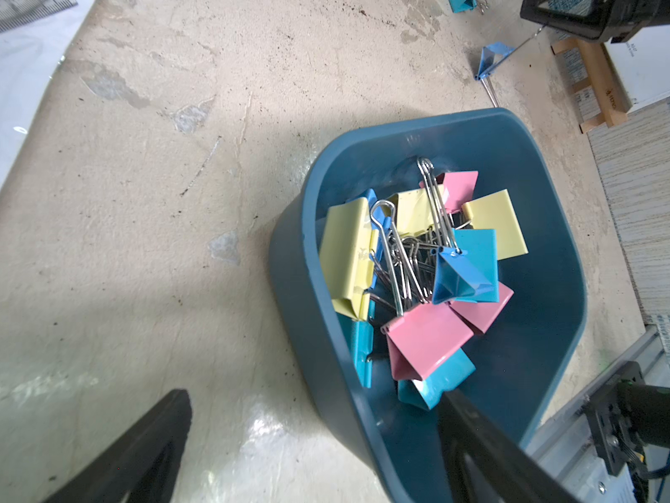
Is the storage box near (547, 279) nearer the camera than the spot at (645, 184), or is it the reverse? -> the storage box near (547, 279)
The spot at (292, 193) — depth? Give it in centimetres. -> around 16.8 centimetres
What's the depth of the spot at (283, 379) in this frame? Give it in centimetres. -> around 14.5 centimetres
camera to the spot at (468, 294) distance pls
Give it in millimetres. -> around 188 millimetres
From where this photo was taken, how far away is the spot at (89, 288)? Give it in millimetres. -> around 108 millimetres
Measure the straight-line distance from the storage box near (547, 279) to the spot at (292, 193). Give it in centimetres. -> around 20.6 centimetres
